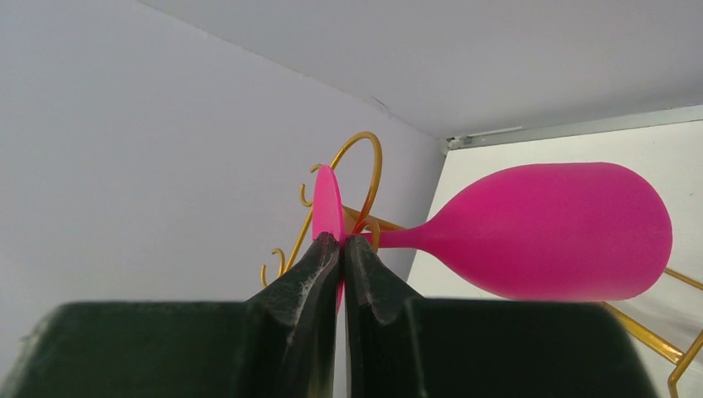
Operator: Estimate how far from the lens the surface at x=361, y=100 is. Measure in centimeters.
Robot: Roughly 71.7 cm.
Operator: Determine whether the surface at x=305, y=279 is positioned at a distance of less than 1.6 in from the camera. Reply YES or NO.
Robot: NO.
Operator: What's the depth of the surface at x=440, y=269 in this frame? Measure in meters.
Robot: The depth is 0.631 m.
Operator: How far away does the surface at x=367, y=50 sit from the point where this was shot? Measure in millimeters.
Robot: Around 506 mm.
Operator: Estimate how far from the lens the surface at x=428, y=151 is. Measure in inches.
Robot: Maybe 31.0 in.
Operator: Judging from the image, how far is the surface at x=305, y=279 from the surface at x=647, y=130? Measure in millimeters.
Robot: About 467 mm apart.
